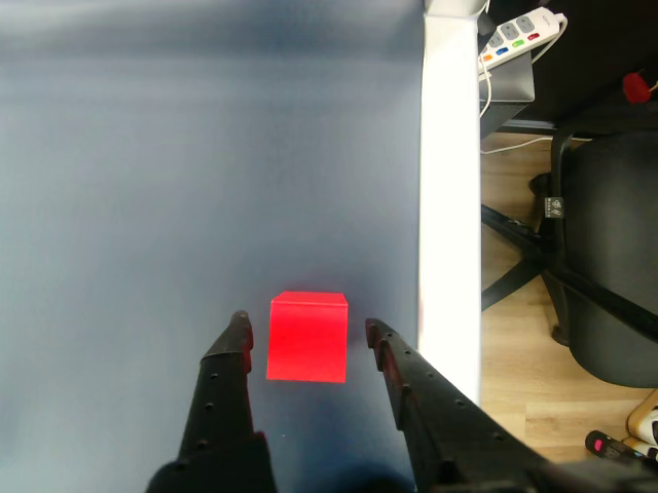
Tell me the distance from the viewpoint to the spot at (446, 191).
176 millimeters
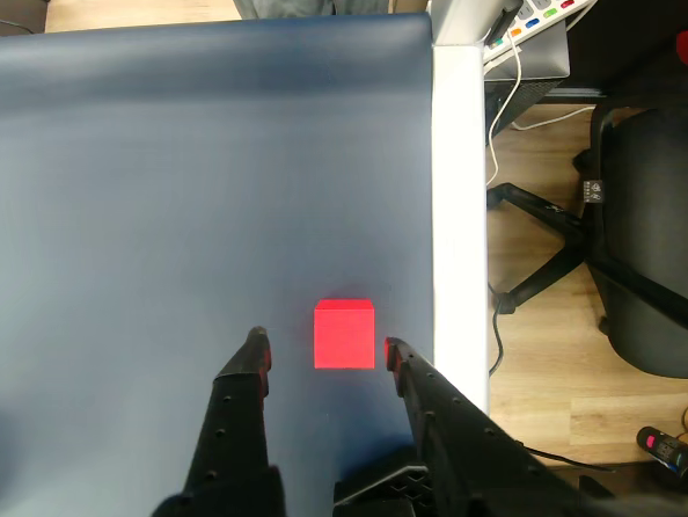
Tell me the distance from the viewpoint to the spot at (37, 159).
237 millimeters
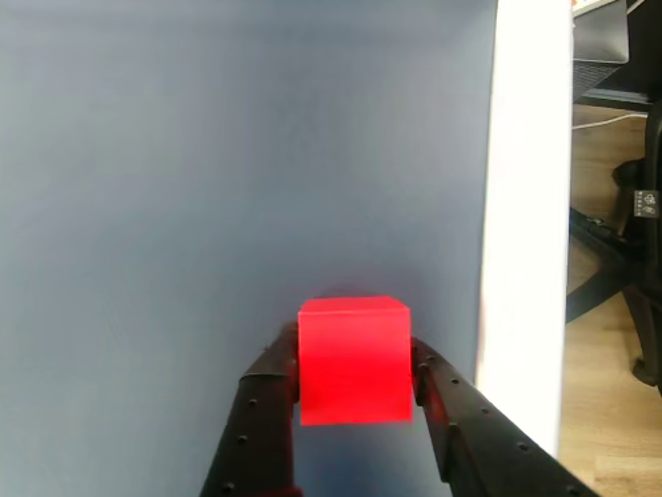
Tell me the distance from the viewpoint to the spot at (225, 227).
163 millimeters
